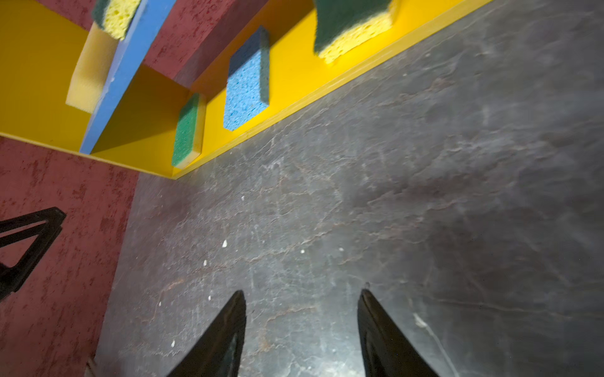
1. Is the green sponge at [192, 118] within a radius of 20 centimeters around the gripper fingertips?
No.
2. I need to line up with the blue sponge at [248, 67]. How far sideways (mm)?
68 millimeters to the left.
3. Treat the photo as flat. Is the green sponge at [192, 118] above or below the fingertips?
Above.
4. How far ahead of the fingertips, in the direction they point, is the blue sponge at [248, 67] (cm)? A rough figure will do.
25 centimeters.
